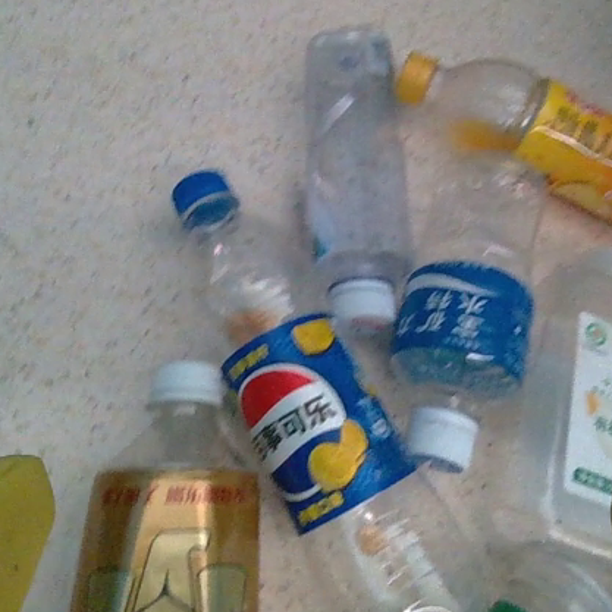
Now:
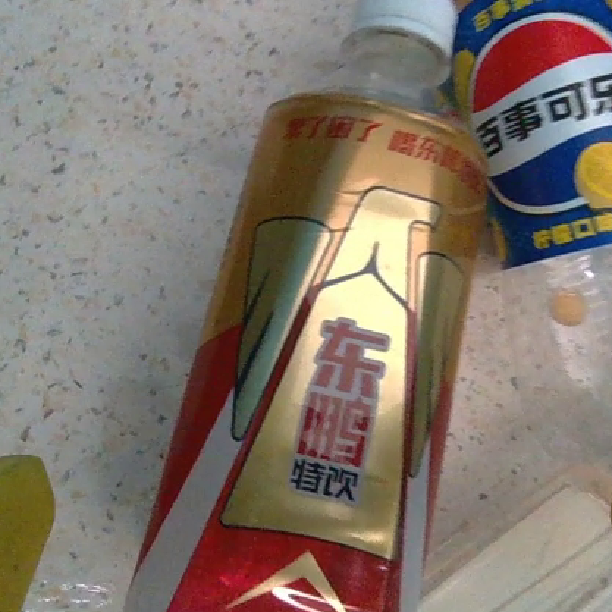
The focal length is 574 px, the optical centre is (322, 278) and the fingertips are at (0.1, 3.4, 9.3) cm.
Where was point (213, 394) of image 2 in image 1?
out of view
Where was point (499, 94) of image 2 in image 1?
[255, 420]
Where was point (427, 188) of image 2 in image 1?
[197, 521]
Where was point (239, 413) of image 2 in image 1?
out of view
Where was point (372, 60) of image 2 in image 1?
[163, 422]
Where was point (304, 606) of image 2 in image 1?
out of view
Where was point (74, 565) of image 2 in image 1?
out of view
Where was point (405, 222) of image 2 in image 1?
[185, 551]
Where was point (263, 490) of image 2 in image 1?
out of view
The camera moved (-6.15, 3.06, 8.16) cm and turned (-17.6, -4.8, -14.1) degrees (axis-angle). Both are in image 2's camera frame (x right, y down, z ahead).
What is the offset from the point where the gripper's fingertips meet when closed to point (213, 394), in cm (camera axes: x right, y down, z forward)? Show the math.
In image 1: out of view, so can't triangulate
Depth ≈ 12.6 cm
Right of the camera = (x - centre x) × depth / focal length = (213 - 322) × 12.6 / 574 = -2.4 cm
Down from the camera = (y - centre y) × depth / focal length = (394 - 278) × 12.6 / 574 = 2.5 cm
Offset = (right, down, depth) - fingertips = (-2.4, 2.5, 12.6) - (0.1, 3.4, 9.3) = (-2.5, -0.9, 3.3) cm
Between the fingers? no
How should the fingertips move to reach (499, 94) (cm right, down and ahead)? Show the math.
In image 1: (255, 420)
Lens distortion: small
Corrected for the turn = (255, 420) rotated by (17.6, 4.8, 14.1) degrees = (294, 228)
Disparity in x = 294 - 499 = -205 px
Pixels from centre = 294 - 322 = -28 px
Depth = (focal length × move right - pixels from centre × move ahead) / disparity = (574 × (-6.15) - (-28) × 8.16) / (-205) = (-3530.1 - (-228.48)) / (-205) = -3301.62 / (-205) = 16.1 cm
Right of the camera = (x - centre x) × depth / focal length = (499 - 322) × 16.1 / 574 = 5.0 cm
Down from the camera = (y - centre y) × depth / focal length = (94 - 278) × 16.1 / 574 = -5.2 cm
Offset = (right, down, depth) - fingertips = (5.0, -5.2, 16.1) - (0.1, 3.4, 9.3) = (4.9, -8.6, 6.8) cm
Between the fingers? no
